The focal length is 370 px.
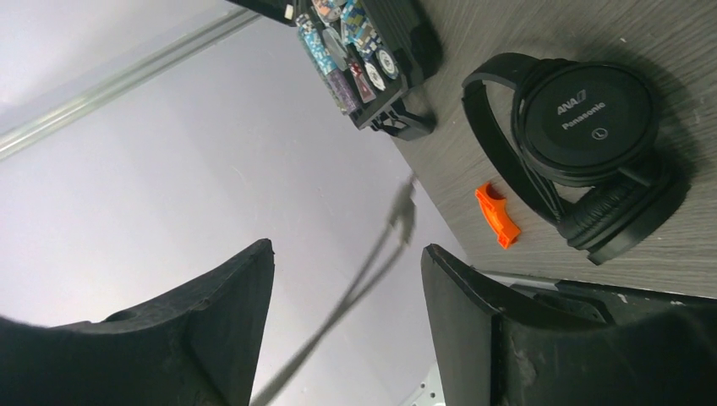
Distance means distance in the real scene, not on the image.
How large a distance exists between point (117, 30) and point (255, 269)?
0.78 meters

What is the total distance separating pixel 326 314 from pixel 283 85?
0.50 meters

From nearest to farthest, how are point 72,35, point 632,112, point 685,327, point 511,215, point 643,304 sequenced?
1. point 685,327
2. point 632,112
3. point 643,304
4. point 511,215
5. point 72,35

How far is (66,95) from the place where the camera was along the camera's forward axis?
0.75 metres

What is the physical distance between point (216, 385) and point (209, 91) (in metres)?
0.82

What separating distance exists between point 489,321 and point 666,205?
17.8 centimetres

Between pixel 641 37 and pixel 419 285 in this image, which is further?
pixel 419 285

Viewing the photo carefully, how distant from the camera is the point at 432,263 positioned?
0.13m

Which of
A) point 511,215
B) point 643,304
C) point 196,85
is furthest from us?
point 196,85

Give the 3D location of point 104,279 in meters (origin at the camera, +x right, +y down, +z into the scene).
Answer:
(-0.510, 0.147, 0.740)

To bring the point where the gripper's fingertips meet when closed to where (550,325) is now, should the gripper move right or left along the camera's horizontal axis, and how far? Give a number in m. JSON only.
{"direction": "right", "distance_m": 0.038}

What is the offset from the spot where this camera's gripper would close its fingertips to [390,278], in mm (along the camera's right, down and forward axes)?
(79, 131, 617)

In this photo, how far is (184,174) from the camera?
77.5 centimetres

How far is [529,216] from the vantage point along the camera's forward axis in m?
0.40

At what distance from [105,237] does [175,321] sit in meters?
0.83

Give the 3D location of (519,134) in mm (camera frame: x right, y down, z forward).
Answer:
(102, -45, 224)

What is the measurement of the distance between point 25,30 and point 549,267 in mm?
854

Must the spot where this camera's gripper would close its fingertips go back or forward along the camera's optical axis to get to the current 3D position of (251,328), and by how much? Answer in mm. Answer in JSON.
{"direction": "back", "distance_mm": 31}

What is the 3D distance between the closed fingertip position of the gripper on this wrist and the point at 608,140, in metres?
0.15

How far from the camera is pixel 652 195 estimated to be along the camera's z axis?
0.19m

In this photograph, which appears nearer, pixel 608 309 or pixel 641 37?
pixel 641 37

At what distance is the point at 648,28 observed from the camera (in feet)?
0.61

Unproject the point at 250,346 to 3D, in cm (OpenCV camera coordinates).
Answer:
(-3.3, 4.4, 11.7)

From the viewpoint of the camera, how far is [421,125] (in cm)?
47.3

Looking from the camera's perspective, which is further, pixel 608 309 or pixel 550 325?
pixel 608 309

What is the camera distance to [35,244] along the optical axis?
743 millimetres

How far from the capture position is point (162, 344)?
6.3 centimetres
